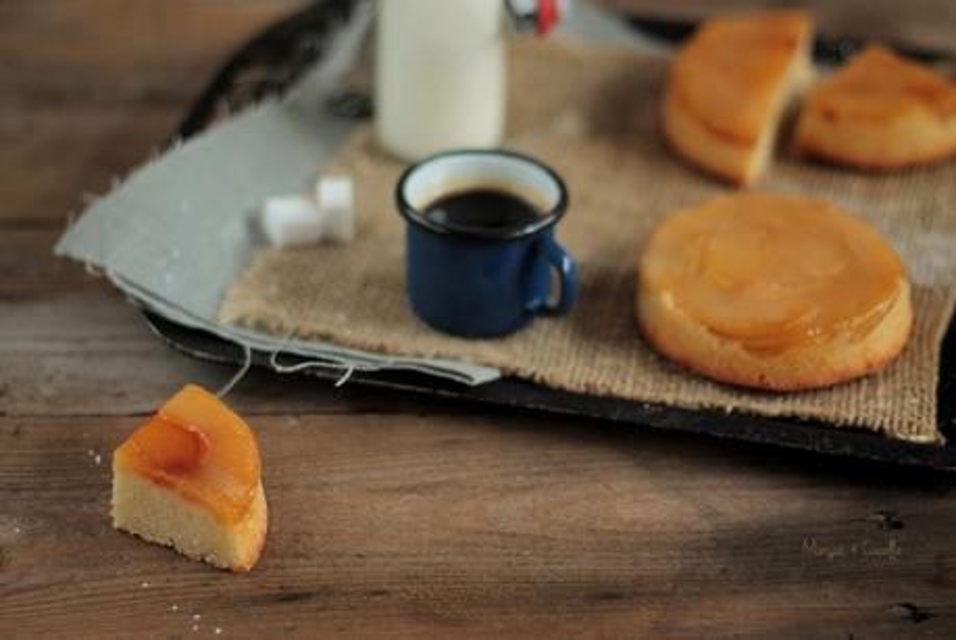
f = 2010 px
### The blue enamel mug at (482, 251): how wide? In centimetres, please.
8.0 centimetres or so.

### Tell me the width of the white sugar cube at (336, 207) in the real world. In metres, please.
Close to 0.016 metres.

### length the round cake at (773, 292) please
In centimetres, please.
It comes to about 11.4 centimetres.

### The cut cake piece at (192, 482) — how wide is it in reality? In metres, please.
0.060 metres, roughly.

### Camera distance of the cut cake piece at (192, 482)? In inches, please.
The camera is 29.3 inches from the cut cake piece at (192, 482).

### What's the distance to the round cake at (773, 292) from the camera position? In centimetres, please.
About 83.4 centimetres.

